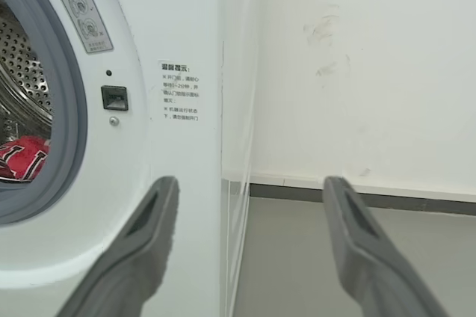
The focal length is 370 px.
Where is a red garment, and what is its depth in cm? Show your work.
Location: (16, 161)
Edge pixels: (15, 140), (15, 178)
Size in pixels = 178 - 140 = 38 px
True size ~ 5.2 cm
Distance from the camera = focal length * true size / size in pixels = 370 * 5.2 / 38 = 50.6 cm
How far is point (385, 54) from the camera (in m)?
0.846
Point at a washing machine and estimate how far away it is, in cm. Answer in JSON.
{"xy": [28, 81], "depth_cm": 76.0}
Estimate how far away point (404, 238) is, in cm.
90.6
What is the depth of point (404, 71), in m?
0.855
